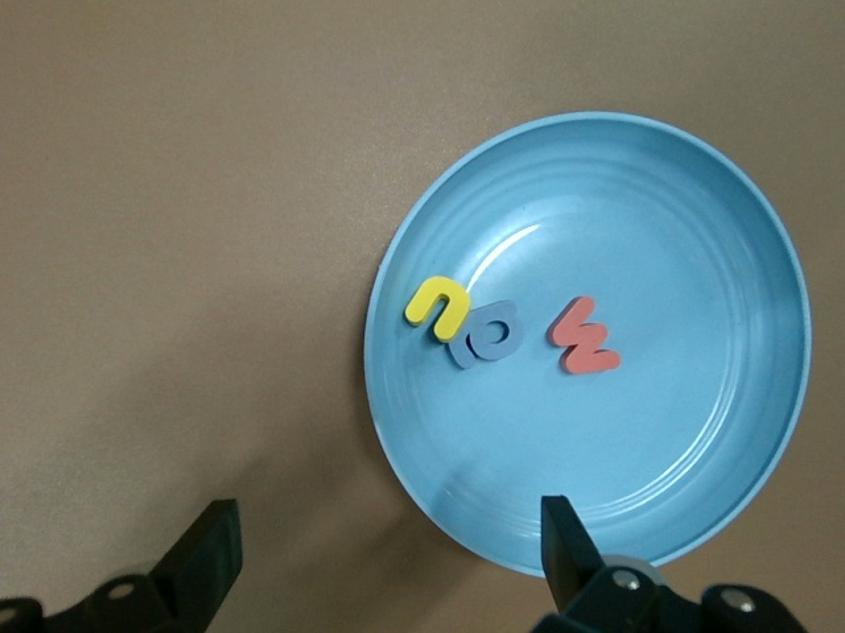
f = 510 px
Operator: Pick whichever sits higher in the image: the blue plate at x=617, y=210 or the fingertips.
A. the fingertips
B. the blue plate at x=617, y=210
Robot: B
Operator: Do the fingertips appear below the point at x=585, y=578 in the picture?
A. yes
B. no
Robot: B
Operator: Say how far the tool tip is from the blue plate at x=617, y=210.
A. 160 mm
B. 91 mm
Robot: A
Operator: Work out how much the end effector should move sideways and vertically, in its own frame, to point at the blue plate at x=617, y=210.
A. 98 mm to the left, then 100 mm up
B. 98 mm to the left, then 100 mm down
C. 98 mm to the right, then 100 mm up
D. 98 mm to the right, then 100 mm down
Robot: C
